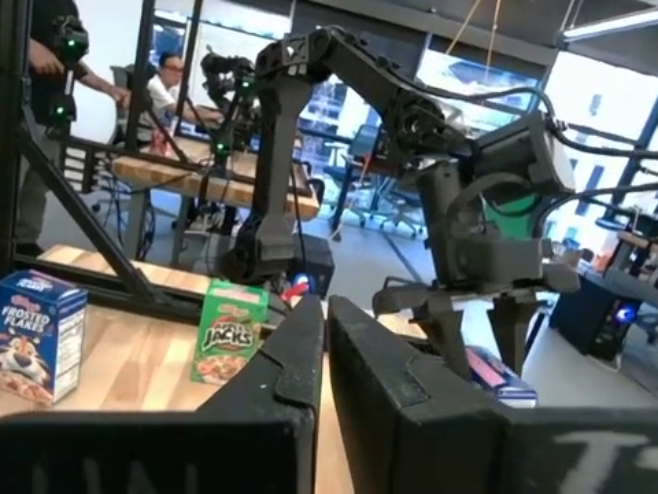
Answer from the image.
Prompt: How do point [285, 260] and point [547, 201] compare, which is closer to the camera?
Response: Between point [285, 260] and point [547, 201], the one closer to the camera is point [547, 201].

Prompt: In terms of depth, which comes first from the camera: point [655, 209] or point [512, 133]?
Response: Between point [655, 209] and point [512, 133], the one that comes first in depth is point [512, 133].

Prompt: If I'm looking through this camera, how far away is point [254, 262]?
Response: The camera is separated from point [254, 262] by 62.9 centimeters.

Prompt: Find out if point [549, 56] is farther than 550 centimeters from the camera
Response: No

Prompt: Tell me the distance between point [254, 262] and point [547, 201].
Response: The 3D distance between point [254, 262] and point [547, 201] comes to 37.7 centimeters.

